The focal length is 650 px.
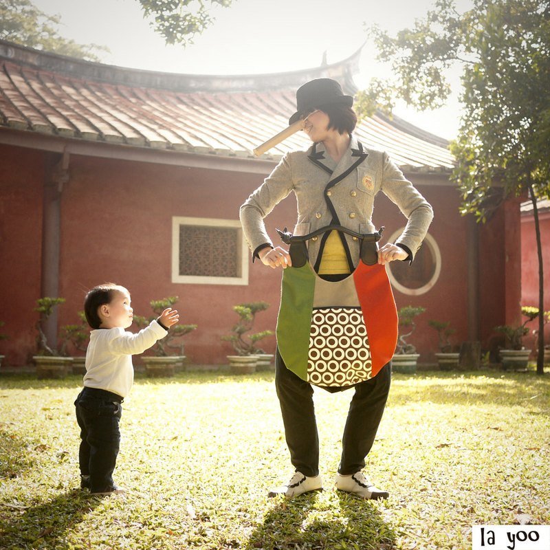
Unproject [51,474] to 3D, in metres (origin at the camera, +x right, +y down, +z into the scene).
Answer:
(-1.11, 0.99, 3.22)

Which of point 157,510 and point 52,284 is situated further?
point 52,284

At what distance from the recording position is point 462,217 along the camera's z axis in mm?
11094

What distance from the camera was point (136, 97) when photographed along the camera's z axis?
474 inches

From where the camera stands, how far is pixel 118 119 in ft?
32.2

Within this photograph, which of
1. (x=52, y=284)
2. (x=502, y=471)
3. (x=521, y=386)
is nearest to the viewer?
(x=502, y=471)

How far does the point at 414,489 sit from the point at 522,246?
43.7ft

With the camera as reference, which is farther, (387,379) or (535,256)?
(535,256)

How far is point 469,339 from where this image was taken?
11039mm

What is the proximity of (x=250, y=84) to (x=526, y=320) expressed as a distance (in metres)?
7.50

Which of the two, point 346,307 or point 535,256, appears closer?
point 346,307

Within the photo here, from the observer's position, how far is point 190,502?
2756 millimetres

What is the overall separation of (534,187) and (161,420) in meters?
6.99

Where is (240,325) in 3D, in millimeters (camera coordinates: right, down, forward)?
(-499, 727, 9297)

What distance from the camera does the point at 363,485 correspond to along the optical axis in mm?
2826

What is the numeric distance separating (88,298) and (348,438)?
136 centimetres

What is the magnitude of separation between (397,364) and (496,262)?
289 centimetres

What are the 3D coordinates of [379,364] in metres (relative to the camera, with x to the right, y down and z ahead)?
(0.43, 0.36, 2.64)

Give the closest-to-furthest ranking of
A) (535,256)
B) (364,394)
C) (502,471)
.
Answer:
(364,394)
(502,471)
(535,256)

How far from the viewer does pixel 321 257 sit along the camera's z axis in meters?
2.73

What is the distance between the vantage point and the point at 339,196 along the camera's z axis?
9.11 feet

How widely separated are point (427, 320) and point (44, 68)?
8.15 m

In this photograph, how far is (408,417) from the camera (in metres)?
5.09
